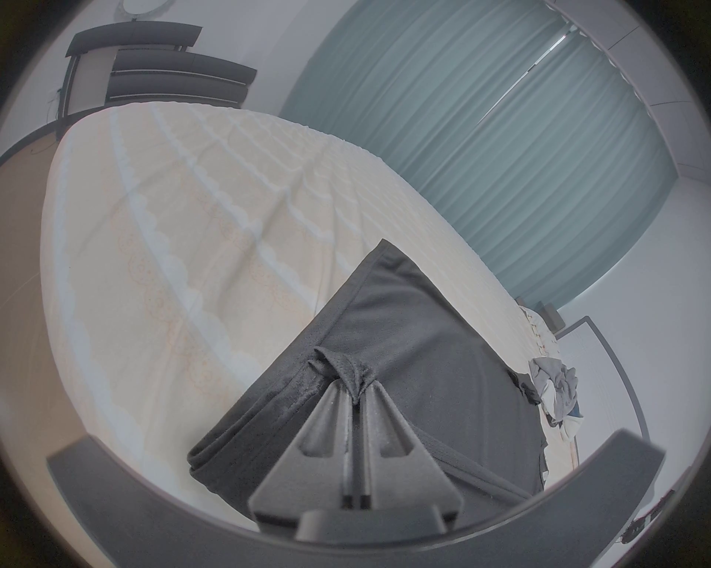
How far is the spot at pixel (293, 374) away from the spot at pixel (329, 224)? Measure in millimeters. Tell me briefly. Somewhere around 188 millimetres.
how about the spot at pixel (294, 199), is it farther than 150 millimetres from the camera Yes.
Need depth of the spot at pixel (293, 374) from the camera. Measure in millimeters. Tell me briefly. 104 millimetres from the camera.
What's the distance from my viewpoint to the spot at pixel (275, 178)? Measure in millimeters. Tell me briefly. Looks like 238 millimetres.
